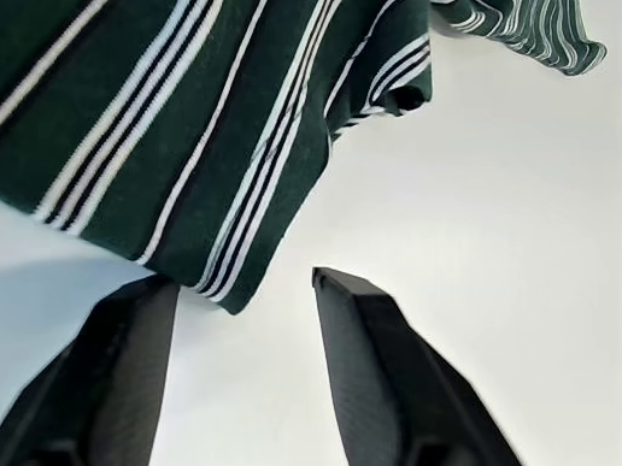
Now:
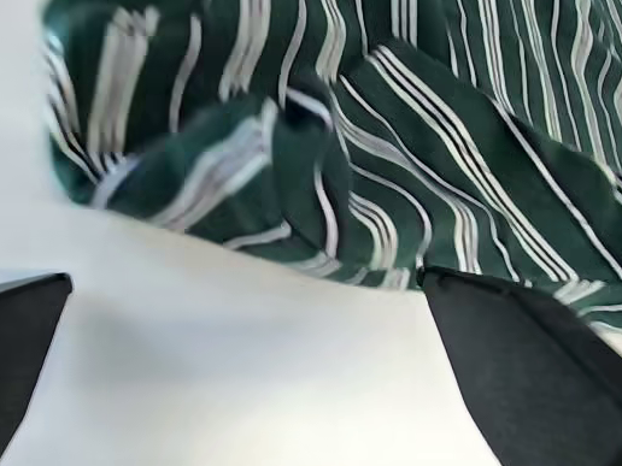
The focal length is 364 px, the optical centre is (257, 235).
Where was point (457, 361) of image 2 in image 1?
on the gripper
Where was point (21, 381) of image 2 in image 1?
on the gripper
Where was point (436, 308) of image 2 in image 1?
on the gripper
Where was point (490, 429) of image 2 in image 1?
on the gripper
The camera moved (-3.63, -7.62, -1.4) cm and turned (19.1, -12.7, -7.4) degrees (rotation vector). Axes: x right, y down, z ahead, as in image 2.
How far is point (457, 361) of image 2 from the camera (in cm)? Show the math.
Match in image 1: it moves with the camera, so can't triangulate
Depth by eye ≈ 8.2 cm
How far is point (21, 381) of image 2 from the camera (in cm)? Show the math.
Match in image 1: it moves with the camera, so can't triangulate
Depth by eye ≈ 7.7 cm
